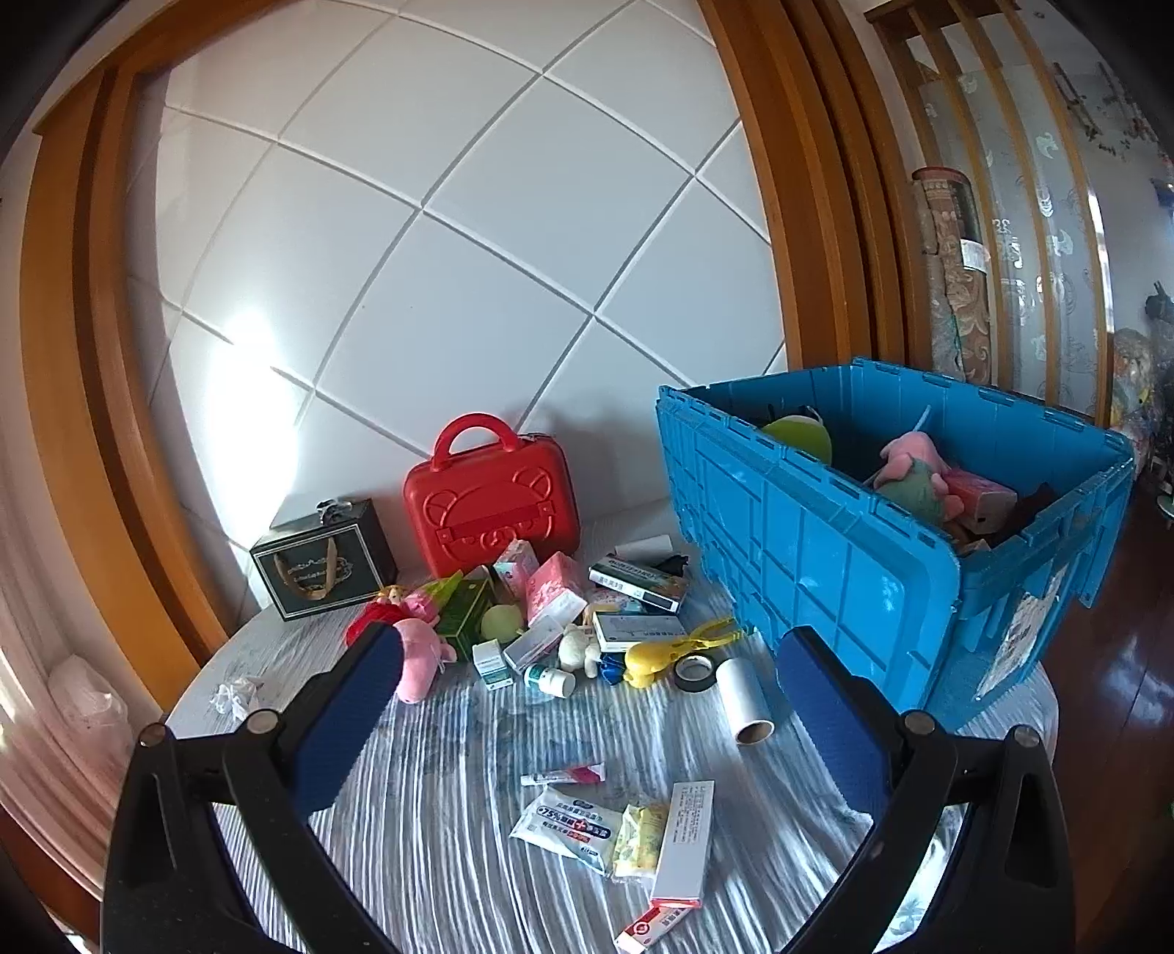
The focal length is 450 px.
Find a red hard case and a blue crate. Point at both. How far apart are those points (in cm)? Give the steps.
Red hard case: pixel (478, 498), depth ≈ 75.7 cm
Blue crate: pixel (800, 544), depth ≈ 31.0 cm
Difference in the image plane ≈ 34.4 cm
Depth difference = 75.7 - 31.0 = 44.7 cm
Straight-line distance = √(difference in the image plane² + depth difference²) = √(34.4² + 44.7²) = 56.4 cm
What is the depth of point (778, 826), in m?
0.31
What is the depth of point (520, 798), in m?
0.40
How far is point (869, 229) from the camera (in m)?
0.77
